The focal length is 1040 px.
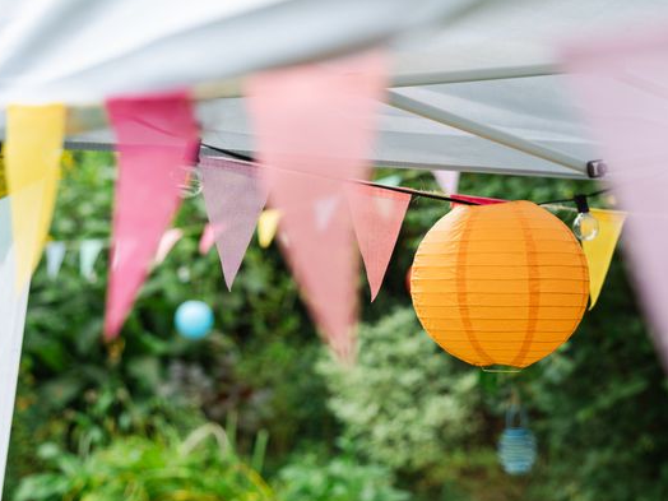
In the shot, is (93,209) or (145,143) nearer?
(145,143)

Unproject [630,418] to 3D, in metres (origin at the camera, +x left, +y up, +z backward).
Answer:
(-1.46, -0.83, -5.08)

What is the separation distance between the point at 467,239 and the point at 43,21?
924 mm

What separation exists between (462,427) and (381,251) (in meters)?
4.28

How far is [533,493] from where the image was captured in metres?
5.78

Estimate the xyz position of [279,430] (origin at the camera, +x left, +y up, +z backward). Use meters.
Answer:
(0.36, -1.20, -6.92)

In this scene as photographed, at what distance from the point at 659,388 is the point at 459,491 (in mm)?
1581

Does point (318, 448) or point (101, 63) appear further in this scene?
point (318, 448)

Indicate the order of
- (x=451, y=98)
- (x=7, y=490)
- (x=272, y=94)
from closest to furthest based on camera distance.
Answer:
1. (x=272, y=94)
2. (x=451, y=98)
3. (x=7, y=490)

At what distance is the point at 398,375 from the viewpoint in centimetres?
605

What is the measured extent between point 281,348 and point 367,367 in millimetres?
1166

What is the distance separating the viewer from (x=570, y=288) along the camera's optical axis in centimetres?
184

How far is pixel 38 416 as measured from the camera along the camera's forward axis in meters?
6.53

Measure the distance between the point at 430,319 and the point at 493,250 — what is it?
0.18 m

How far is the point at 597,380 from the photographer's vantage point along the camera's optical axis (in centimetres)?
518

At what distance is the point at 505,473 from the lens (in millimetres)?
6136

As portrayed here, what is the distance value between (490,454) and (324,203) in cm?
545

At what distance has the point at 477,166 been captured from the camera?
233cm

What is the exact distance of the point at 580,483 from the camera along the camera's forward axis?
17.1ft

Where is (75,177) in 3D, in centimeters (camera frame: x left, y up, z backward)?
(181, 51, -728)

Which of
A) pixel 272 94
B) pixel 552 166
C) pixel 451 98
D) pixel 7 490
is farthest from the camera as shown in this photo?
pixel 7 490

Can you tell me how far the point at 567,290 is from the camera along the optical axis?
6.03 feet
